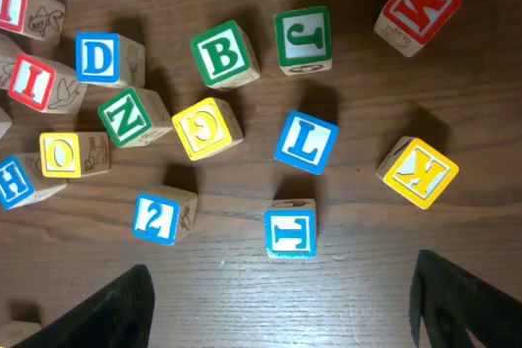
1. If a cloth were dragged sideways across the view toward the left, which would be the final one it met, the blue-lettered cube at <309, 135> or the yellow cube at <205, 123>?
the yellow cube
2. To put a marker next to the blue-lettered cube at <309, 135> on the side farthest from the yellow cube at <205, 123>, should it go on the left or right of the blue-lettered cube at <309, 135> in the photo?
right
